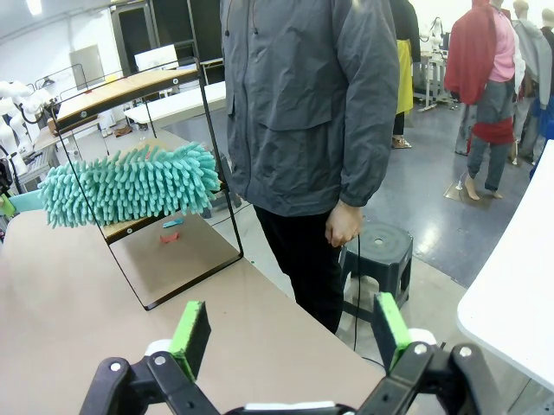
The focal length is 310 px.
Distance, the grey jacket located at 312,112 to the duster located at 129,186, in cm? No need to be exact. Write numbers in words. Answer: Thirty-eight centimetres
Which has the larger depth value, the shelf located at 129,90 or the grey jacket located at 312,112? Answer: The grey jacket
How much distance separates the camera from the duster located at 129,186, in cm? No need to be exact. Write numbers in words. Answer: Forty-one centimetres
From where this photo was taken, how far away is the spot at 455,171, in cm? No need to be exact. Write numbers in words. Answer: Two hundred forty-two centimetres
